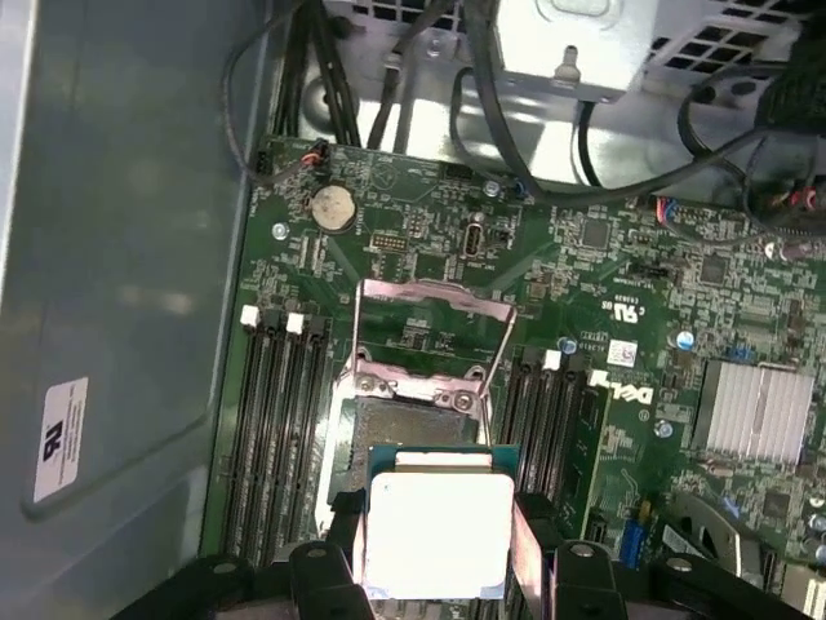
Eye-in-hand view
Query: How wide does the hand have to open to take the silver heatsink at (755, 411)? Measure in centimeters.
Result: Approx. 4.5 centimeters.
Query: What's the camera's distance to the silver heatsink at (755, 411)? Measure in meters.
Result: Approx. 0.233 meters.
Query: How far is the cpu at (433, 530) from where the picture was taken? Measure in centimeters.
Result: Approx. 14.6 centimeters.
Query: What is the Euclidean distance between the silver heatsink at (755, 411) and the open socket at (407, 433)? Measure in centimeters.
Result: Approx. 16.2 centimeters.
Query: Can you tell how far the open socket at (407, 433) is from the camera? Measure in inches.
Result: Approx. 9.5 inches.
